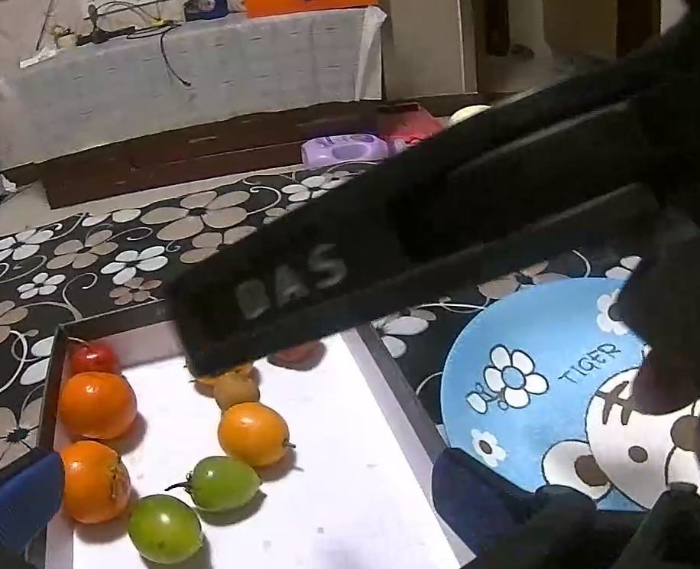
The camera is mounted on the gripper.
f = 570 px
- I need to know if the spot at pixel [315, 458] is closer than 50cm to the camera. (Y/N)
- Y
- Does the camera see the tray seen at [327, 528] at a greater distance than the spot at pixel [34, 89]? (Y/N)
- N
- Is the spot at pixel [6, 295] in front of the spot at pixel [592, 190], as seen from the camera? (Y/N)
- N
- camera to the spot at pixel [345, 387] distance pls
Answer in centimeters.
- 31.5cm
- Determine whether the spot at pixel [204, 128] is positioned at a distance of less than 70cm from the camera. (Y/N)
- N
